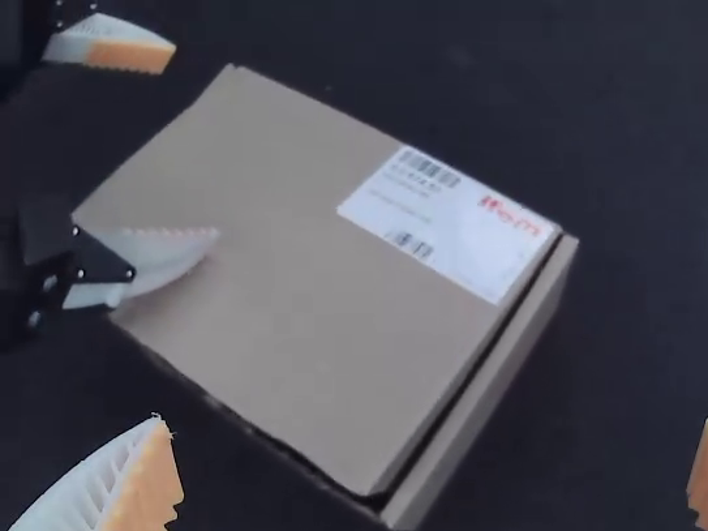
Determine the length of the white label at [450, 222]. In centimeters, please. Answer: Looks like 7.0 cm.
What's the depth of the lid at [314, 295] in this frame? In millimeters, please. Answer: The depth is 260 mm.
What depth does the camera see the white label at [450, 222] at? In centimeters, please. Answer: 26.6 cm.
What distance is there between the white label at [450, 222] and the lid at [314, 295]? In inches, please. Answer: 2.2 in or so.
